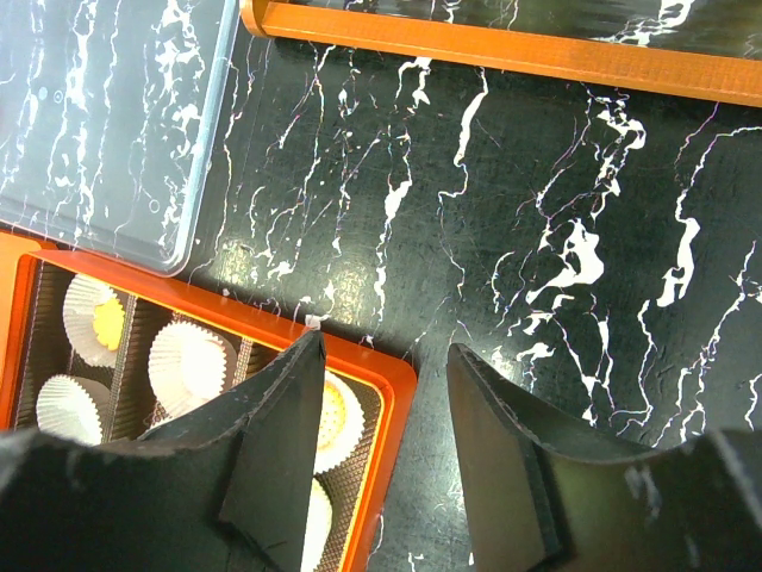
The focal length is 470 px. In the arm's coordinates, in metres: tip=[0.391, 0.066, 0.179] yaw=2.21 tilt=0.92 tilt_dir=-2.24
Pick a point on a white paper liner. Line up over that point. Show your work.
White paper liner: pixel (73, 404)
Where the gripper would land: (464, 322)
Error right in the image ~ -0.315 m
Error up in the image ~ -0.070 m
Image right, in the arm's axes = (cos(yaw), sin(yaw)) = (cos(2.21), sin(2.21)) = (-0.597, 0.803)
Image up, in the arm's axes = (-sin(yaw), cos(yaw)) = (-0.803, -0.597)
Move = error right * image right + error up * image up = -0.315 * (-0.597, 0.803) + (-0.070) * (-0.803, -0.597) = (0.244, -0.211) m
New position = tip + move = (0.391, 0.066) + (0.244, -0.211) = (0.635, -0.145) m
Length of the move = sqrt(0.244**2 + (-0.211)**2) = 0.323 m
Already lined up (within 0.02 m)? 0.323 >= 0.02, so no
